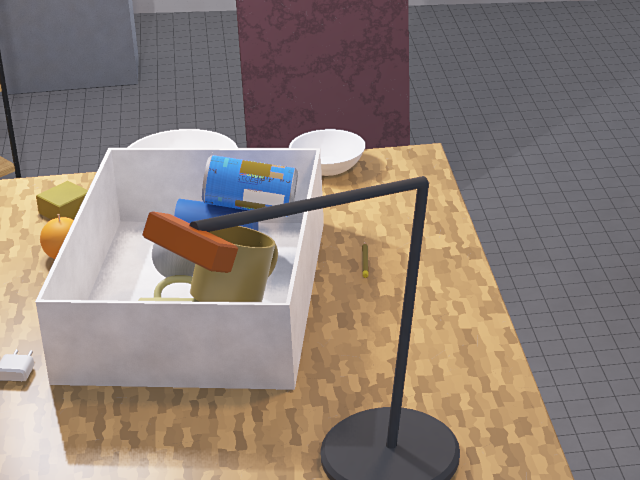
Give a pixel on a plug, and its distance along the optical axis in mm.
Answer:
(16, 367), 1749 mm

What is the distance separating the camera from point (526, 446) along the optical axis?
160.7cm

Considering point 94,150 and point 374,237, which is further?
point 94,150

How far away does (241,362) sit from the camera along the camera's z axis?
1704 millimetres

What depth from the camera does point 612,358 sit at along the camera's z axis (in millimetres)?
3019

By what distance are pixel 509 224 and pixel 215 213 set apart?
5.559 feet

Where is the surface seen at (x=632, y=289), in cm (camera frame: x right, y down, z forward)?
(70.5, 11.2, 324.6)

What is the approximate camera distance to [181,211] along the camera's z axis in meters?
1.939

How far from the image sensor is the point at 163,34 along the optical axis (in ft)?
15.360

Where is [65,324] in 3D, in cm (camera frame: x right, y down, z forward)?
(-30.1, 10.0, 169.9)

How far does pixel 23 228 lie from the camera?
6.840 feet

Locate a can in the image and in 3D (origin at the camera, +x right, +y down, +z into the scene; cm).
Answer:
(247, 183), at (-9.6, -7.5, 190.7)

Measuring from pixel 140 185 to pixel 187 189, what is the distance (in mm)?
68

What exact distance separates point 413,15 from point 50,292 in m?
3.172

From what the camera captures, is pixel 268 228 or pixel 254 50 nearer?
pixel 268 228

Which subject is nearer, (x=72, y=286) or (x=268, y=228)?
(x=72, y=286)

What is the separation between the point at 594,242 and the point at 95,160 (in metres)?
1.374

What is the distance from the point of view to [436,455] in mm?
1572

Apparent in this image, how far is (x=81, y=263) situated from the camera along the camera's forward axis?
6.142 ft
